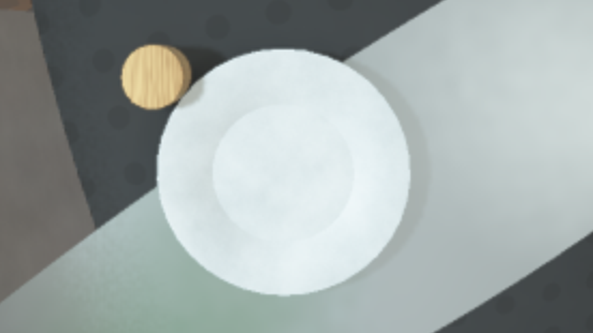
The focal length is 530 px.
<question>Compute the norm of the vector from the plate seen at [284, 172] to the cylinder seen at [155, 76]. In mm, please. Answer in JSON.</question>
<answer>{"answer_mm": 124}</answer>
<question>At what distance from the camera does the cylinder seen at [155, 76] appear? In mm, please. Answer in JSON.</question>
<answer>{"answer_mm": 371}</answer>
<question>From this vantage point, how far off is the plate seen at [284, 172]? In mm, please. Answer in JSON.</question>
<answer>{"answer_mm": 412}</answer>
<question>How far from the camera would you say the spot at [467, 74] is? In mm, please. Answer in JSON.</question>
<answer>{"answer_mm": 397}</answer>
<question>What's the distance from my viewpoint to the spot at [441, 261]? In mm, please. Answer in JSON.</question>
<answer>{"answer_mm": 432}</answer>
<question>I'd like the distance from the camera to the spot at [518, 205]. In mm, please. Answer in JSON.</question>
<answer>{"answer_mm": 421}</answer>
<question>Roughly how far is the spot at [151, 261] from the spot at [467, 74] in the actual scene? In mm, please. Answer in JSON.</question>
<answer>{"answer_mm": 303}</answer>
